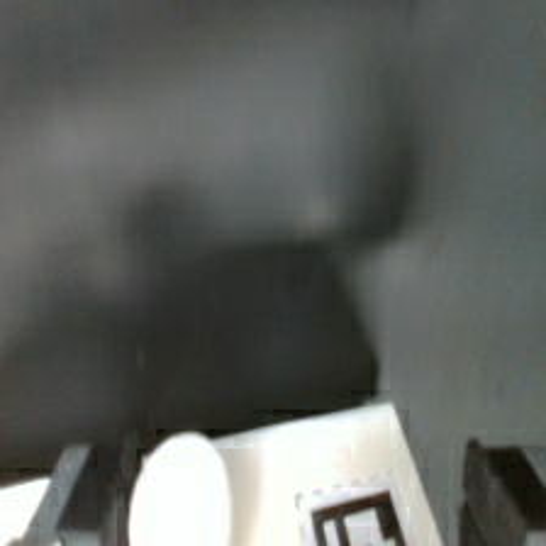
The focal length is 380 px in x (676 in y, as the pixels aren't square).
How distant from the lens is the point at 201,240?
0.088 meters

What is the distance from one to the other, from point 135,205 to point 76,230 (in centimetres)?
1.2

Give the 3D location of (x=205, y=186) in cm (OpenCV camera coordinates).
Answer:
(-1.5, -1.0, 8.4)

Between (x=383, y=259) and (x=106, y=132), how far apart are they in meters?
0.068

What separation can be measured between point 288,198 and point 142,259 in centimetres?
3.4

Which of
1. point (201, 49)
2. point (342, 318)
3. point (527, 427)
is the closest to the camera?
point (201, 49)

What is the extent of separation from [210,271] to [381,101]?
0.045 meters

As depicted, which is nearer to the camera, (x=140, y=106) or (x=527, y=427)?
(x=140, y=106)

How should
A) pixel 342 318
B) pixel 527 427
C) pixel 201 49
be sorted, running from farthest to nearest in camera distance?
pixel 527 427, pixel 342 318, pixel 201 49

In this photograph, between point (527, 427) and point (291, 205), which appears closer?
point (291, 205)

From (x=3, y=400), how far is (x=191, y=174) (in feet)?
0.183

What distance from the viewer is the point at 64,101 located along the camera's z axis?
0.074 m

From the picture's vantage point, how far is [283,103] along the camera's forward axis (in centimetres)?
8.1

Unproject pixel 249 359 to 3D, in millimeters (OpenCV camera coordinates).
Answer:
(-7, 14, 102)

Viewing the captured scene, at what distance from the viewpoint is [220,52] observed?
0.076 metres

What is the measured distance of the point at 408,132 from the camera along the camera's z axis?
0.298 ft

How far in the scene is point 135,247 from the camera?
0.085 meters

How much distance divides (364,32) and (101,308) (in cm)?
6.8

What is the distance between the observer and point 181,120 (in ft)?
0.258

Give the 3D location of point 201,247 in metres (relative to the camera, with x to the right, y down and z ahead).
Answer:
(-0.017, -0.003, 0.088)

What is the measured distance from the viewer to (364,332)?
107 millimetres

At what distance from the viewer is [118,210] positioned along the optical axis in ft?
0.269
